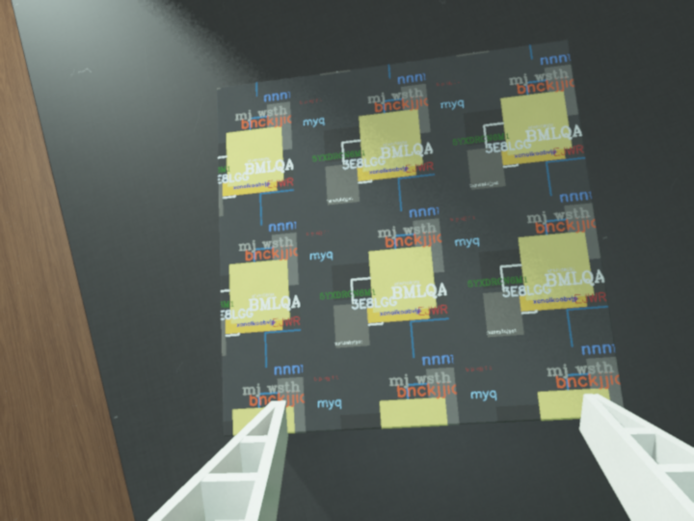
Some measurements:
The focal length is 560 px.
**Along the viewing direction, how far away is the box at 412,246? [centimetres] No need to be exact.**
30 cm

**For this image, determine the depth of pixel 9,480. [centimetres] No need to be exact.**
113 cm

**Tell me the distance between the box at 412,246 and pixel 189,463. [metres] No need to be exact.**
0.20 m

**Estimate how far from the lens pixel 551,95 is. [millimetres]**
304 mm

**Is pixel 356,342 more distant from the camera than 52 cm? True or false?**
false

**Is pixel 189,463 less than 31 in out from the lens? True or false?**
true

